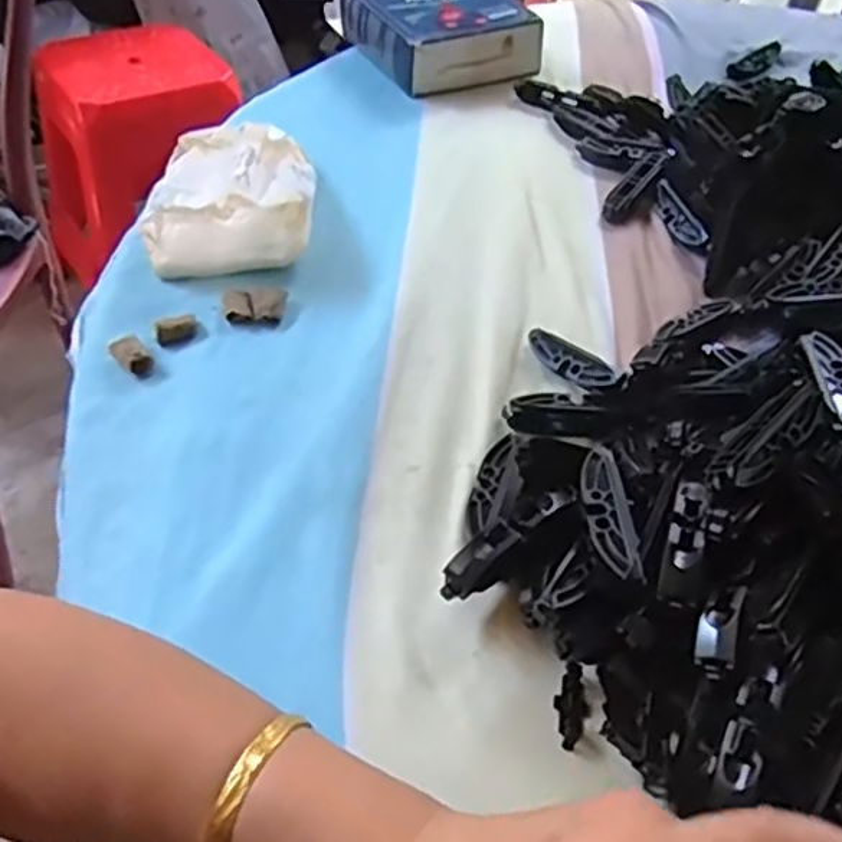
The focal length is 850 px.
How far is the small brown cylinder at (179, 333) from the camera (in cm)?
49.3
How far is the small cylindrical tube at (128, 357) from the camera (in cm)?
47.7
